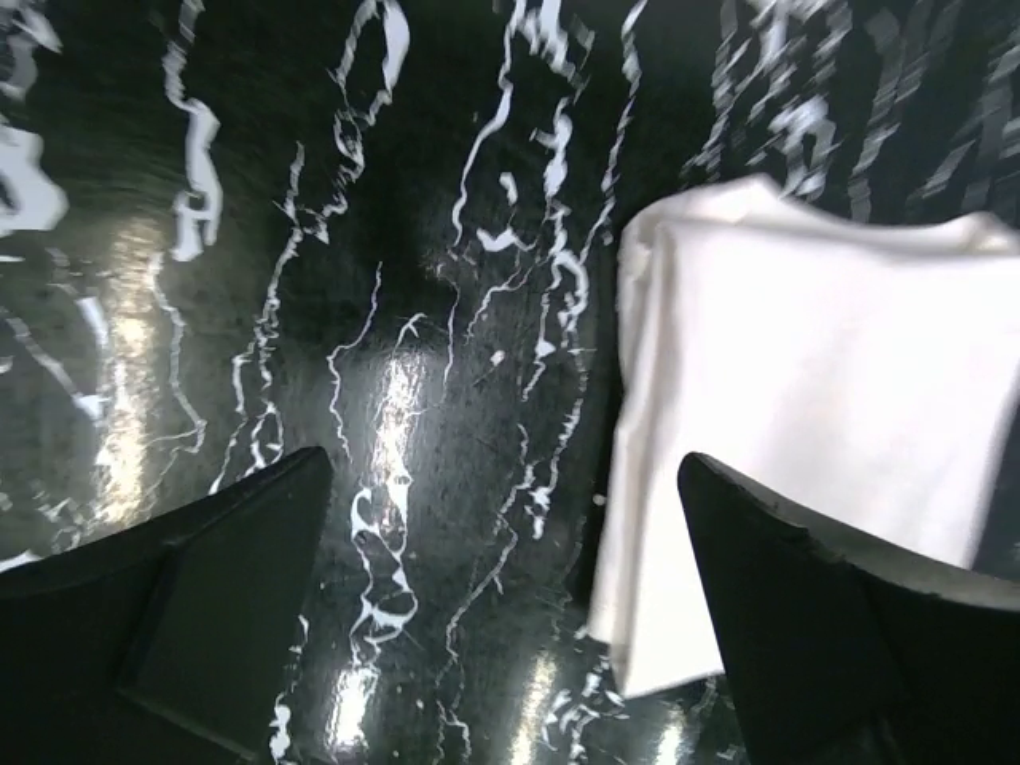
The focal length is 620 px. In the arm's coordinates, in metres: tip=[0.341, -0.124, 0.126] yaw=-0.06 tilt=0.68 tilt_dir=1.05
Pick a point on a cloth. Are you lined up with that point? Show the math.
Cloth: at (813, 349)
Spot straight below the gripper: (413, 365)
Error right in the image ≈ 0.173 m
Error up in the image ≈ 0.003 m
Image right, in the arm's axes = (cos(yaw), sin(yaw)) = (cos(-0.06), sin(-0.06)) = (0.998, -0.060)
Image up, in the arm's axes = (-sin(yaw), cos(yaw)) = (0.060, 0.998)
Move = error right × image right + error up × image up = 0.173 × (0.998, -0.060) + 0.003 × (0.060, 0.998) = (0.173, -0.007) m
Goal = tip + move = (0.341, -0.124) + (0.173, -0.007) = (0.514, -0.131) m
Length of the move = √(0.173² + (-0.007)²) = 0.173 m
Lined up (within 0.02 m)? 0.173 ≥ 0.02, so no
